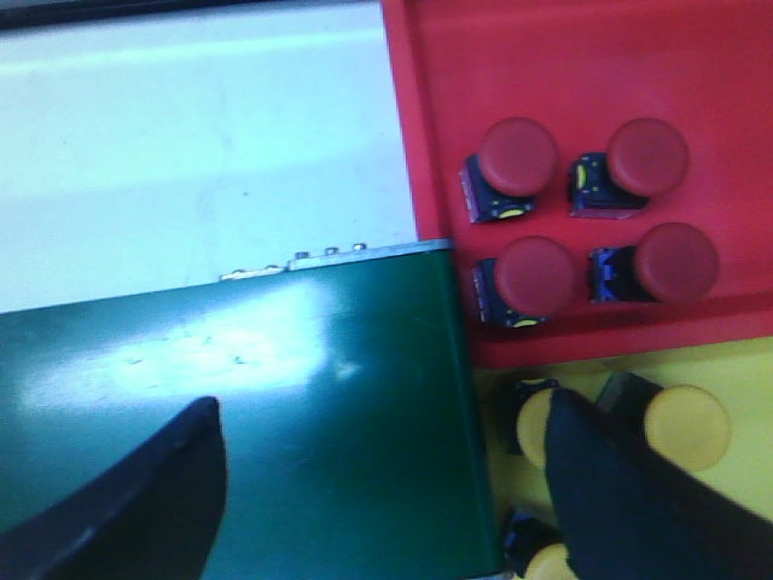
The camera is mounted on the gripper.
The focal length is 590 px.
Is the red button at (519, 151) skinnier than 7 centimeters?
yes
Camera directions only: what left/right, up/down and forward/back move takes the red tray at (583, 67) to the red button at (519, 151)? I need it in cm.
left by 5.8 centimeters, down by 6.9 centimeters and back by 8.5 centimeters
